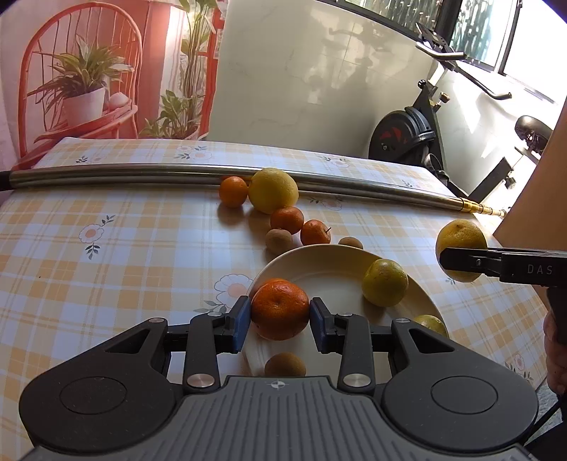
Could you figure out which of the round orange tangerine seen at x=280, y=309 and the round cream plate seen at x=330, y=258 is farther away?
the round cream plate

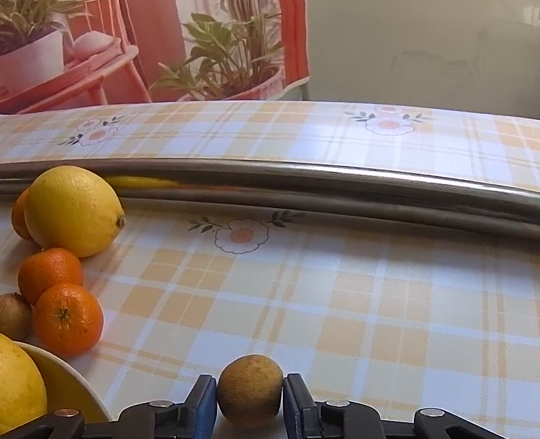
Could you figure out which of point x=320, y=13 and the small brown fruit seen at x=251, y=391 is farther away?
point x=320, y=13

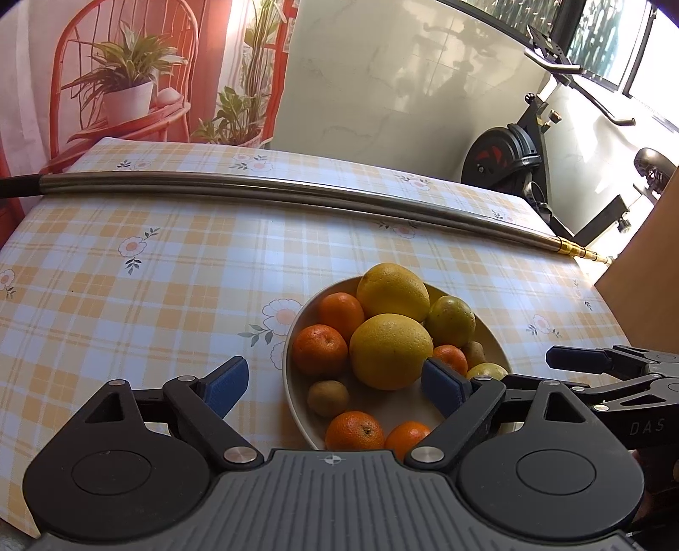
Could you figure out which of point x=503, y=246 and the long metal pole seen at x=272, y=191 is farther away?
point x=503, y=246

